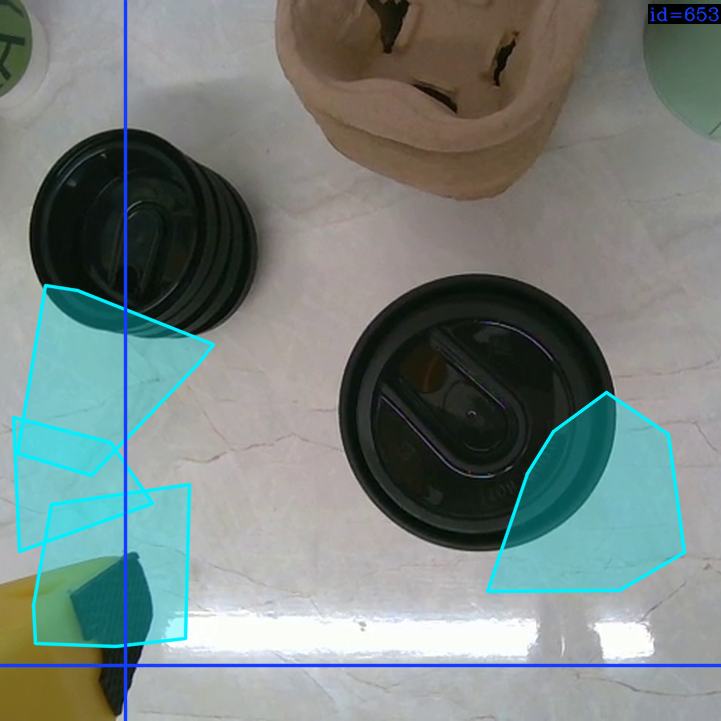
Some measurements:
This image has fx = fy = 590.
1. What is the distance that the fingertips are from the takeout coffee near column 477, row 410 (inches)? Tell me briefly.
Looks like 3.6 inches.
